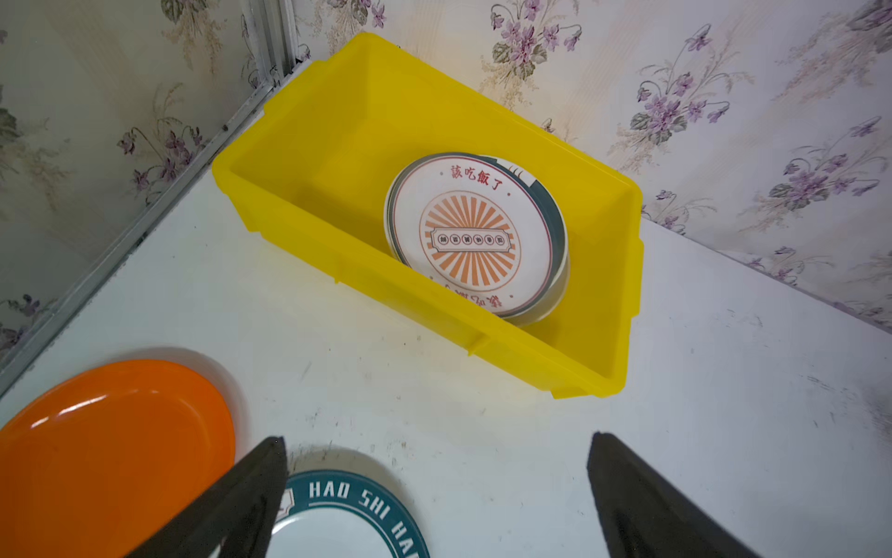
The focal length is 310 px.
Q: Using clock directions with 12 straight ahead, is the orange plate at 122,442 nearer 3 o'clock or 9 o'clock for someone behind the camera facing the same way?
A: 9 o'clock
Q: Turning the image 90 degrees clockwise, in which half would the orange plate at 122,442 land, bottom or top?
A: top
